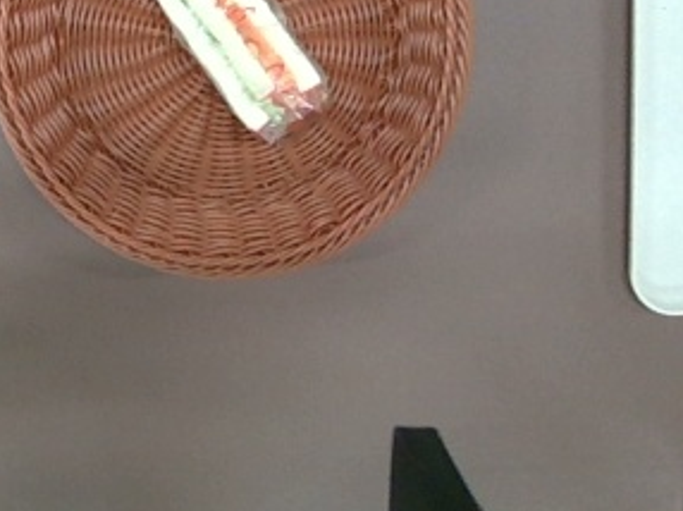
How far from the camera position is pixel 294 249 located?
603 mm

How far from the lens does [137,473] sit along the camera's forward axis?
27.06 inches

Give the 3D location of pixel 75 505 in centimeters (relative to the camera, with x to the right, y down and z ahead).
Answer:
(-19.8, 18.5, 68.9)

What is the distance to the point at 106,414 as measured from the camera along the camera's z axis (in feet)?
2.195

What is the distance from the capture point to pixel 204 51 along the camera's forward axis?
50.9 cm

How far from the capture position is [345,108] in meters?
0.608

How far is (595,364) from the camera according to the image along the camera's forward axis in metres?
0.711

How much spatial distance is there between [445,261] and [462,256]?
0.47 inches

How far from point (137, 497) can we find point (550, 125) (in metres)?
0.398

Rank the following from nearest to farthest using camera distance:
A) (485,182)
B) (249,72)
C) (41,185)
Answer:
(249,72), (41,185), (485,182)

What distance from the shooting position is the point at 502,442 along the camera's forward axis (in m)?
0.721

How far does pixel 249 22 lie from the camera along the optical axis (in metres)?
0.501

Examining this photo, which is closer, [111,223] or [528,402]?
[111,223]

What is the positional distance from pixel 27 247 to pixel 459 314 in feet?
1.007

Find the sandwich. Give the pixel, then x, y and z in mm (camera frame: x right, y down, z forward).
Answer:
[235, 25], at (-59, -128, 503)

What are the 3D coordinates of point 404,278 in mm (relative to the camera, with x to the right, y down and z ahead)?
(42, 15, 669)

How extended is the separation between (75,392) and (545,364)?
0.337m

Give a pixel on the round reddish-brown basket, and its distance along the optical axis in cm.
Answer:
[82, 87], 57.9 cm

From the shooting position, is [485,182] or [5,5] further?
[485,182]
